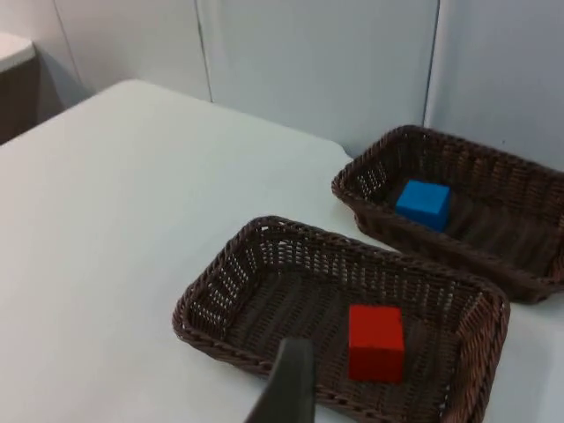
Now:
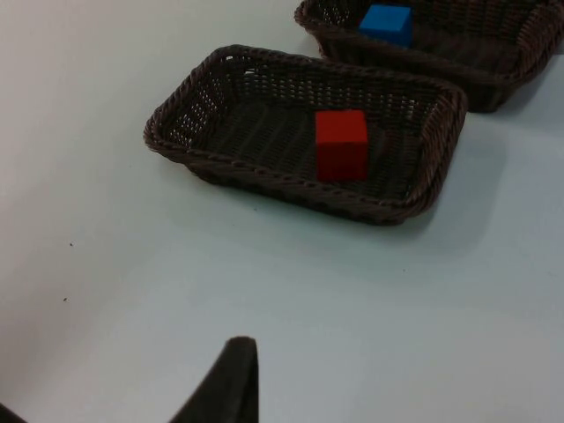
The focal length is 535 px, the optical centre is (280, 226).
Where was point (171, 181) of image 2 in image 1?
[195, 359]
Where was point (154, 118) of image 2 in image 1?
[185, 299]
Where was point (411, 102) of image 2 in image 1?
[450, 296]
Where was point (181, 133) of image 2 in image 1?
[210, 311]
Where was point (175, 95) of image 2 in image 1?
[208, 271]
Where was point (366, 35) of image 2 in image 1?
[403, 217]
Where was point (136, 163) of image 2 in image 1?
[161, 334]
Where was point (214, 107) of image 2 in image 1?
[246, 278]
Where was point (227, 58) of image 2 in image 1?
[263, 229]
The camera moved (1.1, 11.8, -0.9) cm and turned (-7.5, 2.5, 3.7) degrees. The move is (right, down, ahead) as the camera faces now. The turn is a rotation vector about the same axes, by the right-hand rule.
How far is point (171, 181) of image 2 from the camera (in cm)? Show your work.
Match in image 1: (195, 359)
Lens distortion: small
Corrected for the turn = (195, 359) rotated by (7.5, -2.5, -3.7) degrees = (180, 293)
Disparity in y = 293 - 181 = 112 px
Pixels from centre = 293 - 226 = 67 px
Depth = (focal length * move down - pixels from centre * move ahead) / disparity = (535 * 11.8 - 67 * (-0.9)) / 112 = (6313 - (-60.3)) / 112 = 6373.3 / 112 = 56.9 cm
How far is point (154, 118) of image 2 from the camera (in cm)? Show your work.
Match in image 1: (185, 299)
Lens distortion: small
Corrected for the turn = (185, 299) rotated by (7.5, -2.5, -3.7) degrees = (164, 236)
Disparity in y = 236 - 118 = 118 px
Pixels from centre = 236 - 226 = 10 px
Depth = (focal length * move down - pixels from centre * move ahead) / disparity = (535 * 11.8 - 10 * (-0.9)) / 118 = (6313 - (-9)) / 118 = 6322 / 118 = 53.6 cm
